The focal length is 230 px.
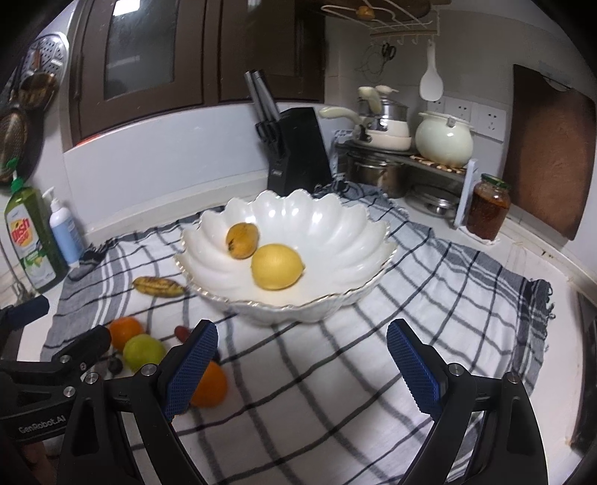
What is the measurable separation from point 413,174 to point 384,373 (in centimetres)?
61.2

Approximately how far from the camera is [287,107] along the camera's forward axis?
548mm

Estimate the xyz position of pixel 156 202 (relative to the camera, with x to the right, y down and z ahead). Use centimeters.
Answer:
(-34.1, -12.7, 45.4)

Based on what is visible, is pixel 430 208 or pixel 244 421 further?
pixel 430 208

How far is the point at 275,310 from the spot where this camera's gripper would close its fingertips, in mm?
63

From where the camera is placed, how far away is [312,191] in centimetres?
57.3

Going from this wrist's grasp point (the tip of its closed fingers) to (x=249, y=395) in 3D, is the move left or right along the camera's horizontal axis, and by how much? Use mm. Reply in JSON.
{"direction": "left", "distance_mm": 49}

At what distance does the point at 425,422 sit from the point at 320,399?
0.105m

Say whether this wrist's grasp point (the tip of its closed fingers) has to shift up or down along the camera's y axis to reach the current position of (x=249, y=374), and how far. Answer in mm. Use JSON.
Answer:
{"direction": "down", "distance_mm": 77}

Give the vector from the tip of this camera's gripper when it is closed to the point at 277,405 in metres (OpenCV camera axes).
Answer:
(-0.022, 0.095, 0.044)

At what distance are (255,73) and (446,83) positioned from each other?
53.0 cm

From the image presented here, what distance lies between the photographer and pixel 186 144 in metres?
0.439

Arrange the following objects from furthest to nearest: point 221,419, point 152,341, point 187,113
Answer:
point 187,113 > point 152,341 > point 221,419

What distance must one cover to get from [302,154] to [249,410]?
505 millimetres

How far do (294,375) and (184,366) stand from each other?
0.150m

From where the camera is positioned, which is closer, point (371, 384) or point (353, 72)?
point (371, 384)

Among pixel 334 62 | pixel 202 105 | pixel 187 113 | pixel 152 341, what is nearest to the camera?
pixel 152 341

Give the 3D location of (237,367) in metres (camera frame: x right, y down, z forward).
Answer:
(-0.064, 0.110, 0.204)

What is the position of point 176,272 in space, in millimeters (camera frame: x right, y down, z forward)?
(-198, 24, 325)

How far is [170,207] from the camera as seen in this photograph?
1.552 feet

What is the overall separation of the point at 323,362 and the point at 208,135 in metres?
0.524

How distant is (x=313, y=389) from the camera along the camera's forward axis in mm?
187

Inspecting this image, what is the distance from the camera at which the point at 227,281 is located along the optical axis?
0.973 ft

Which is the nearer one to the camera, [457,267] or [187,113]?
[457,267]

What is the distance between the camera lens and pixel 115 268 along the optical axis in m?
0.328

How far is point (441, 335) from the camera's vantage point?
227 millimetres

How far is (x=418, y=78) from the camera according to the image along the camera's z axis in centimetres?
45.6
